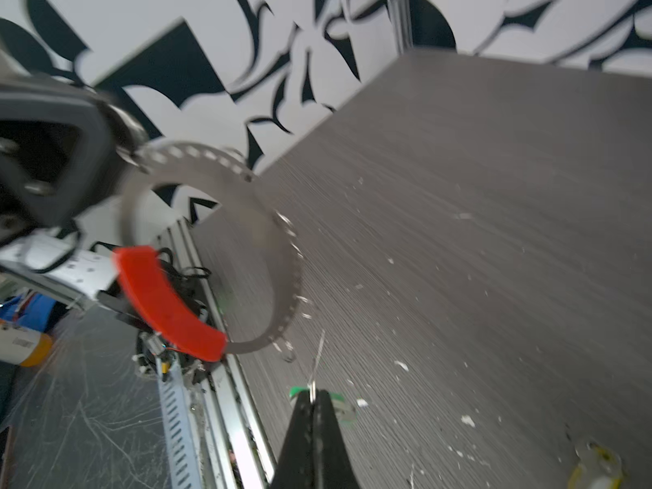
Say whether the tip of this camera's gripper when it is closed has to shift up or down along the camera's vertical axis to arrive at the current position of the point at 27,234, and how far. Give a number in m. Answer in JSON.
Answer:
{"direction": "up", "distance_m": 0.057}

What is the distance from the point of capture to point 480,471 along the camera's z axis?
249 millimetres

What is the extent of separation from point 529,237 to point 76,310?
0.882 m

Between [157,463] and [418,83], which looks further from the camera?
[418,83]

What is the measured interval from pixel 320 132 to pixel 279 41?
0.654 feet

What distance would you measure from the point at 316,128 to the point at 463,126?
12.92 inches

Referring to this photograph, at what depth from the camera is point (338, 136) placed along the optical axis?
62.2cm

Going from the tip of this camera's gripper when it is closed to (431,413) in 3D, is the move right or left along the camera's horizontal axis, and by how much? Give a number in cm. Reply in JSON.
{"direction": "right", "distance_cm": 11.3}

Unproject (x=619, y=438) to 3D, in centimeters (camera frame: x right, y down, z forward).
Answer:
(24.0, 14.8, 23.5)

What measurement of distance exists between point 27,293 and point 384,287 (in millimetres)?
957

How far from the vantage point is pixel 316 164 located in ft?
1.947

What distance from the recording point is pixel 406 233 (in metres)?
0.417

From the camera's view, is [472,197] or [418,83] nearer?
[472,197]

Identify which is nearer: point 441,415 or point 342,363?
point 441,415

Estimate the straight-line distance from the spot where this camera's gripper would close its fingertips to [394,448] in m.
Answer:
0.244

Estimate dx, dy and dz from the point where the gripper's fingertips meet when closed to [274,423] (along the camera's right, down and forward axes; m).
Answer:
(-0.057, 0.153, 0.236)

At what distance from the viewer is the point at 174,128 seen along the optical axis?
1.894ft

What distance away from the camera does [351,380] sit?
1.076ft

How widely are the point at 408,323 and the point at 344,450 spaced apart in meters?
0.293

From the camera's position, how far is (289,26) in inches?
23.79

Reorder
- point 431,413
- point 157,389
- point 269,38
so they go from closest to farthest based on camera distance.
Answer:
1. point 431,413
2. point 157,389
3. point 269,38

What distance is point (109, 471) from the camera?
0.362m

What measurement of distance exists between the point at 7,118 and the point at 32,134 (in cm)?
1.3

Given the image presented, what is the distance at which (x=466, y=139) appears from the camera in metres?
0.478

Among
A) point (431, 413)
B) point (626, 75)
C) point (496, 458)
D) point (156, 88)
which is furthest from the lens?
point (156, 88)

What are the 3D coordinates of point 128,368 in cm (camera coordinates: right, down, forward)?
(-34.0, 20.1, 45.3)

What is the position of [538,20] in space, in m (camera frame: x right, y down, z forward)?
(0.380, -0.375, 0.517)
